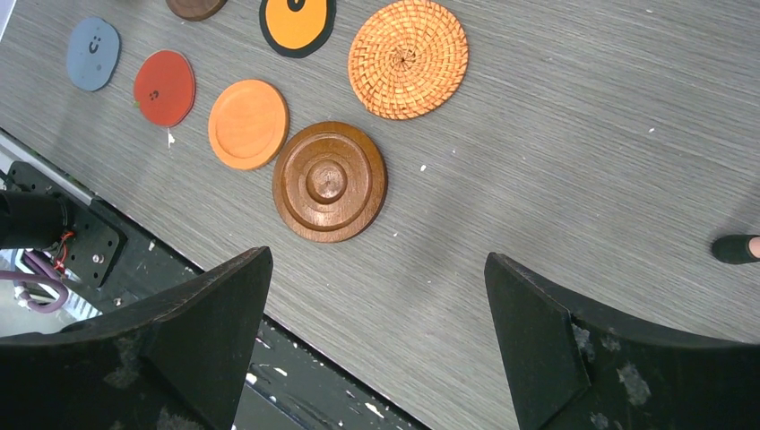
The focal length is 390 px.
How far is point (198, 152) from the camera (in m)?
0.402
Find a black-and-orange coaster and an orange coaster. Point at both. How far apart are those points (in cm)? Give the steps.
Black-and-orange coaster: at (297, 20), depth ≈ 37.4 cm
Orange coaster: at (249, 116), depth ≈ 37.9 cm
Difference across the image ≈ 10.4 cm
Depth difference = 37.9 − 37.4 = 0.5 cm
Total distance = √(difference across the image² + depth difference²) = √(10.4² + 0.5²) = 10.4 cm
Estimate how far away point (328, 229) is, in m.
0.345
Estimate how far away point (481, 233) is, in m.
0.316
